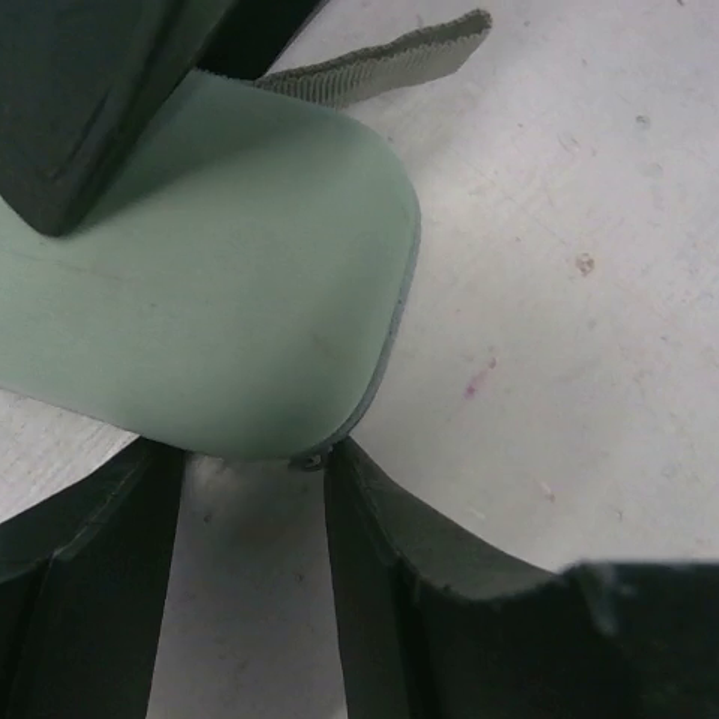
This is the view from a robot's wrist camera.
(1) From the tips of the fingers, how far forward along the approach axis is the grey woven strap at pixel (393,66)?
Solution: 0.086 metres ahead.
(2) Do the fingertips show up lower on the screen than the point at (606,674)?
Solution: No.
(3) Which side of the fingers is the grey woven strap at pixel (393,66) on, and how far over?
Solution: Roughly 0.036 metres right.
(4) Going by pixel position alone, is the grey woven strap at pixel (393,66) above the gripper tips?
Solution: Yes.
